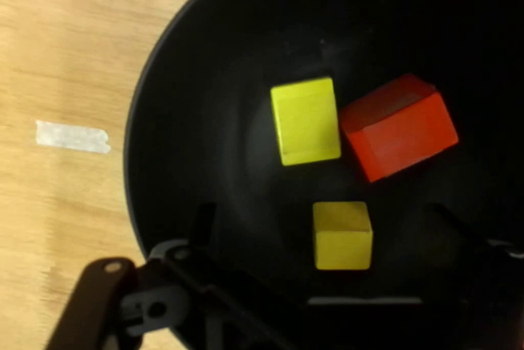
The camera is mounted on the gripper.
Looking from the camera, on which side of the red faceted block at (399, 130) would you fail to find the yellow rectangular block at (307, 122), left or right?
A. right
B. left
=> A
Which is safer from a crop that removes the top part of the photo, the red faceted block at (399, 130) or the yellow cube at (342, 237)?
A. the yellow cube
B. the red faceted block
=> A
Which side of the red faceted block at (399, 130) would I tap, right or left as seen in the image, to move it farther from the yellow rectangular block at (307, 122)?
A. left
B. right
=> A
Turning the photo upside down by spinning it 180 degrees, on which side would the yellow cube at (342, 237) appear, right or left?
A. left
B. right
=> A
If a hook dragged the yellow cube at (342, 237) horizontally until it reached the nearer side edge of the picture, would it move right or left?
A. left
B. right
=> B
